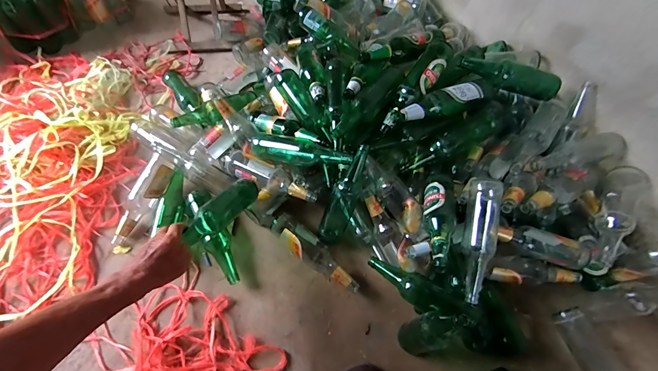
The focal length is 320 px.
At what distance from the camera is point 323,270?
798mm

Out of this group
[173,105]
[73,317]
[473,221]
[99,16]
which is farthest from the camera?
[99,16]

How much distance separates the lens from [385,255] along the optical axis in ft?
2.635

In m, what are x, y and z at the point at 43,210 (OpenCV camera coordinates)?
(-0.740, 0.065, 0.815)

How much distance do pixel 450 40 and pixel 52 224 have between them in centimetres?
125.0

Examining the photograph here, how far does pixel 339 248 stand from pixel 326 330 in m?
0.207

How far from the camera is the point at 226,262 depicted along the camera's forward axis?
0.779 m

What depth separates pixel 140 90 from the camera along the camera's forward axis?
111.3 cm

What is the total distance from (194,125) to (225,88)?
0.170 meters

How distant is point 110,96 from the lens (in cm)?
107.3

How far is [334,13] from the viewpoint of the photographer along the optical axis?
1169mm

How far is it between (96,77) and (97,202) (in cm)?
48.5

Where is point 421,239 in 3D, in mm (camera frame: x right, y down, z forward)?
(223, 132, 757)

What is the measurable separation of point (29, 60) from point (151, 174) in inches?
35.91

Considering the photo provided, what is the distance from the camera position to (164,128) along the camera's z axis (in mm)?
989

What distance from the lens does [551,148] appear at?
0.803 meters

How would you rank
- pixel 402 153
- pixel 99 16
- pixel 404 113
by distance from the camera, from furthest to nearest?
pixel 99 16 → pixel 402 153 → pixel 404 113

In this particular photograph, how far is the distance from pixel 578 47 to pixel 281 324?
103.5cm

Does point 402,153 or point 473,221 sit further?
point 402,153

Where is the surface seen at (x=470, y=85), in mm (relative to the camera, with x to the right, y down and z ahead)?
(351, -247, 792)

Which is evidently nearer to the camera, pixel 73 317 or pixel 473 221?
pixel 73 317

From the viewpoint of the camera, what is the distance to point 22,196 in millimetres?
828
